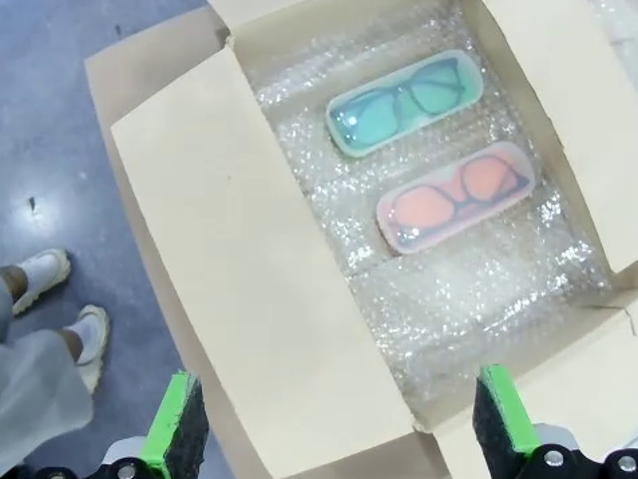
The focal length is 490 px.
Find the depth of the surface at <435, 296>. In centimetres, please. Answer in a sentence. -> The distance from the camera to the surface at <435, 296> is 45.9 centimetres.
Less than 71 centimetres between the lens and the mint-green case located at <408, 102>? -> yep
how far between the surface at <423, 443> and the mint-green case located at <408, 102>
In centimetres, please. Answer in a sentence. -> distance from the surface at <423, 443> to the mint-green case located at <408, 102> is roughly 33.6 centimetres
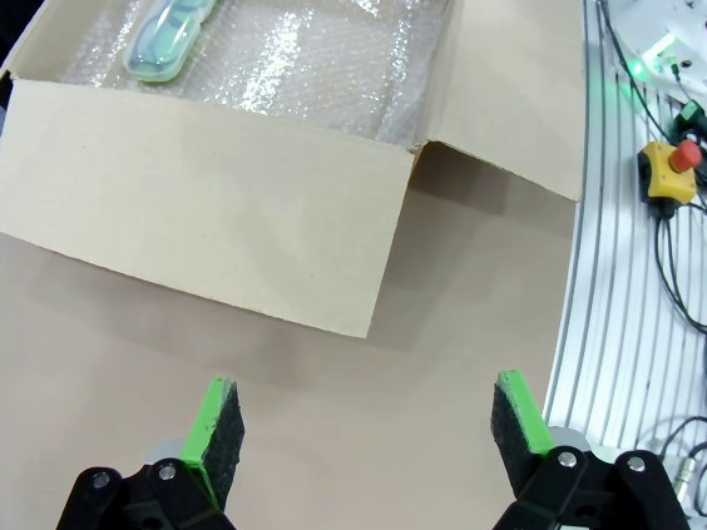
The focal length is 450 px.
Find the depth of the surface at <226, 252>. In centimetres, please. Answer in a sentence. -> The distance from the camera to the surface at <226, 252> is 29.8 centimetres.
Less than 90 centimetres between the lens and the mint-green case located at <174, 31>? -> yep
how far between the surface at <83, 340> and the mint-green case located at <174, 31>
In centimetres, please. Answer in a sentence. -> distance from the surface at <83, 340> to the mint-green case located at <174, 31> is roughly 29.9 centimetres
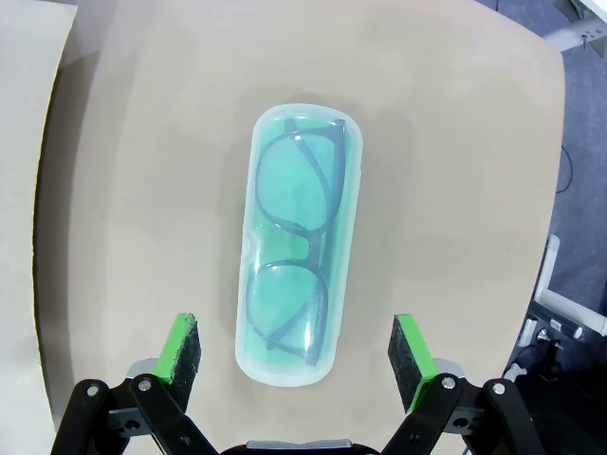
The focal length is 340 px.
Find the depth of the mint-green case located at <299, 242>. In centimetres, please. Answer in a sentence. -> The distance from the camera to the mint-green case located at <299, 242> is 18.8 centimetres.
Less than 40 centimetres between the lens and the surface at <354, 242>? -> yep
how far between the mint-green case located at <299, 242> and the surface at <59, 310>
In centimetres, please. Answer in a sentence. -> distance from the mint-green case located at <299, 242> to the surface at <59, 310> is roughly 18.5 centimetres
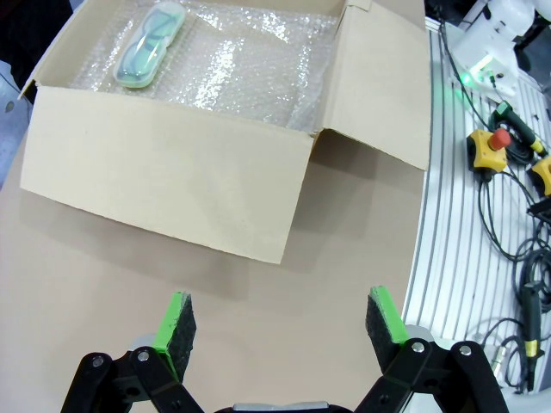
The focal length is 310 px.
Find the depth of the surface at <525, 305>. In centimetres, please. Answer in a sentence. -> The distance from the camera to the surface at <525, 305> is 47.9 centimetres.
Less than 49 centimetres between the lens and the mint-green case located at <151, 46>? -> yep
how far between the surface at <433, 78> and the mint-green case located at <151, 46>
In centimetres, please. Answer in a sentence. -> distance from the surface at <433, 78> to the mint-green case located at <151, 46> is roughly 62.6 centimetres
